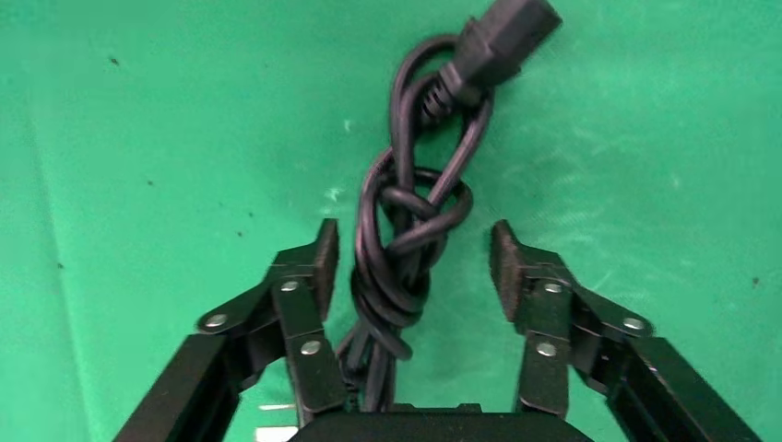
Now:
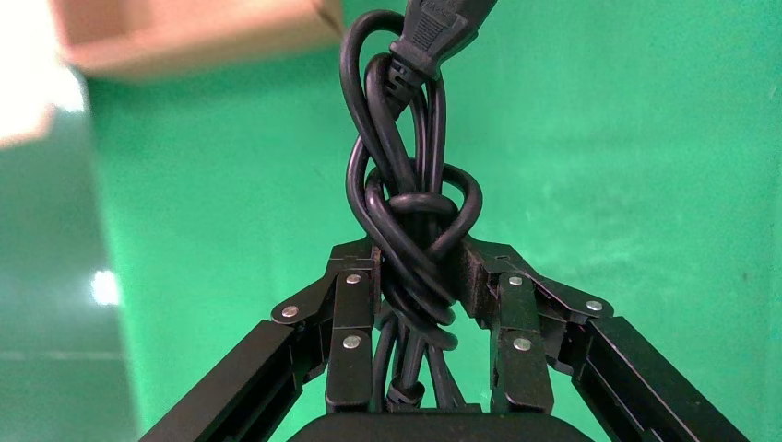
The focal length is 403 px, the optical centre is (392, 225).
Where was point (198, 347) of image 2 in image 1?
out of view
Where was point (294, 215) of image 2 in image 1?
[51, 123]
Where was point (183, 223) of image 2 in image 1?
out of view
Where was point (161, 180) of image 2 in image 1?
out of view
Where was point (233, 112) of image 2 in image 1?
out of view
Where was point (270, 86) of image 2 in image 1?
out of view
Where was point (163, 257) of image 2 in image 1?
out of view
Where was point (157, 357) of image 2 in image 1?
out of view
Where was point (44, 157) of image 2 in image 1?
out of view
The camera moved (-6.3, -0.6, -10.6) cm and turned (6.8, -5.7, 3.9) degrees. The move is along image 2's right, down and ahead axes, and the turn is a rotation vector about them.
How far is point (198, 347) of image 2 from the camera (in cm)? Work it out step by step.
Match in image 1: out of view, so can't triangulate
Depth by eye ≈ 33.8 cm
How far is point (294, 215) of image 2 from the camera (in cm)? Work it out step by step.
Match in image 1: (51, 123)
Lens distortion: small
With the camera's turn undone = (51, 123) rotated by (-6.8, 5.7, -3.9) degrees = (116, 198)
Disparity in x = 116 - 294 = -178 px
Pixels from centre = 116 - 392 = -276 px
Depth = (focal length · move right - pixels from centre · move ahead) / disparity = (403 · (-6.3) - (-276) · (-10.6)) / (-178) = (-2538.9 - 2925.6) / (-178) = -5464.5 / (-178) = 30.7 cm
